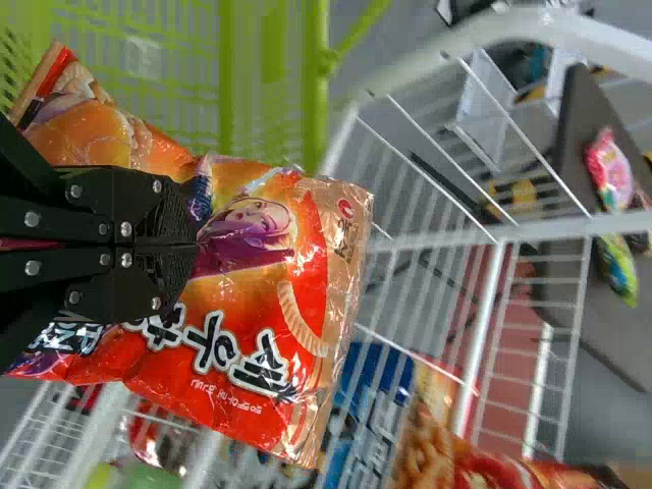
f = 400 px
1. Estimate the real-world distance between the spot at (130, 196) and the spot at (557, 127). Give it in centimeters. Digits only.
118.2
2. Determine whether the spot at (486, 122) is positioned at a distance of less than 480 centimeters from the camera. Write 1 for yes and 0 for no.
1
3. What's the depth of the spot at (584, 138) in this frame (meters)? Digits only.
1.082
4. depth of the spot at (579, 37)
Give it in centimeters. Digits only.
23.9
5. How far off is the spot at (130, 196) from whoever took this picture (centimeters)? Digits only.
12.2
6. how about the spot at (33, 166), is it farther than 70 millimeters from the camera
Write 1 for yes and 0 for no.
1
